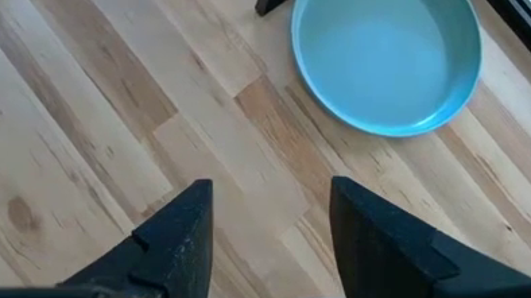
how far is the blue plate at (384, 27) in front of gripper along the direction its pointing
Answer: around 334 mm
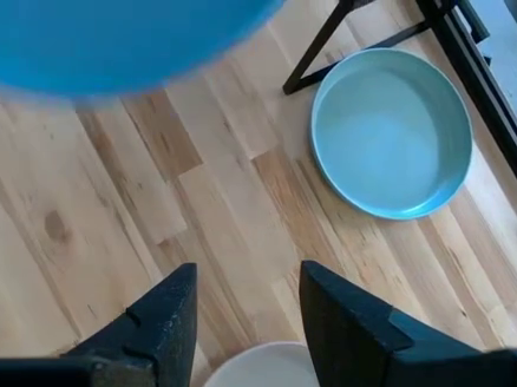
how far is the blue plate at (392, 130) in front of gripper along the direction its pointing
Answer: around 332 mm
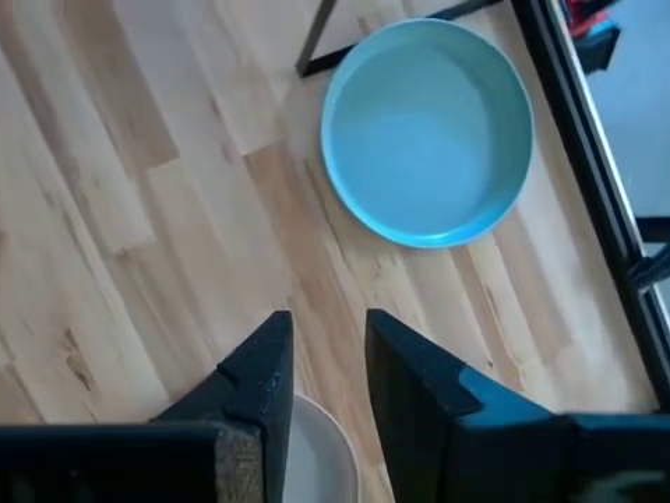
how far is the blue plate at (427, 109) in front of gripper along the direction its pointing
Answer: around 311 mm
